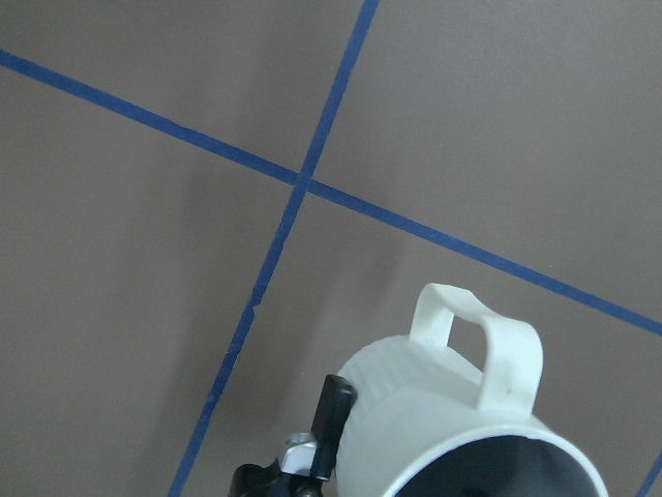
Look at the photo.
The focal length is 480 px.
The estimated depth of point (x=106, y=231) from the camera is 34.7 centimetres.
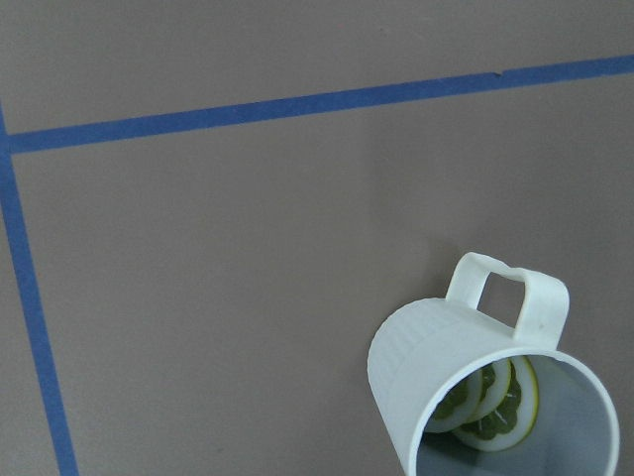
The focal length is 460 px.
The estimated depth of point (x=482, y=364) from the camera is 16.8 centimetres.
